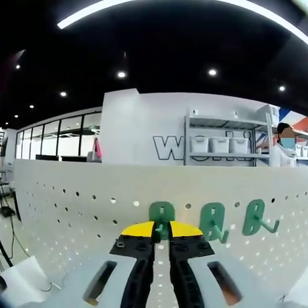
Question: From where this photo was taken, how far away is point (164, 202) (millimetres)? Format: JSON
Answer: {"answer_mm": 123}

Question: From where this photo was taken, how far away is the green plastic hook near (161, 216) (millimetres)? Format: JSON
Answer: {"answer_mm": 123}

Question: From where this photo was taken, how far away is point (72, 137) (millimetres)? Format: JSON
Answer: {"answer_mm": 3493}

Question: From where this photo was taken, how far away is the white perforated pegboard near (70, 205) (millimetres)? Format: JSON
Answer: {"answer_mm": 144}

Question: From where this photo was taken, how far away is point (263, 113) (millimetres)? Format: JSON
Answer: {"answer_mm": 1935}

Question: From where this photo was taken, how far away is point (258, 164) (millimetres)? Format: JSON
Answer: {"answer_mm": 2182}

